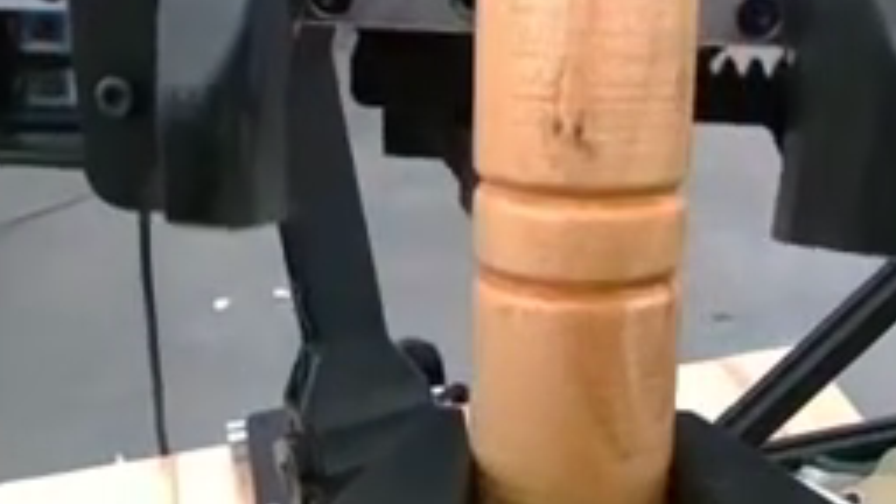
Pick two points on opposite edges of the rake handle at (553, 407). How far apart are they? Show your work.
Actual size: about 1.6 cm
Opposite edges: (471, 403), (674, 414)
Apparent size = sqrt((674 - 471)^2 + (414 - 403)^2) = 203 px
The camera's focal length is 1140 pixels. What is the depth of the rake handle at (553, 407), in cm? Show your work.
Depth = focal length * actual size / apparent size = 1140 * 1.6 / 203 = 9.0 cm
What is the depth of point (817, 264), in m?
2.518
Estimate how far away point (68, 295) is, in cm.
249.7
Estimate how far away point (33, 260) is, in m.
2.612
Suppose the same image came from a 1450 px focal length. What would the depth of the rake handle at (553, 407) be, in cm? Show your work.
Depth = focal length * actual size / apparent size = 1450 * 1.6 / 203 = 11.4 cm
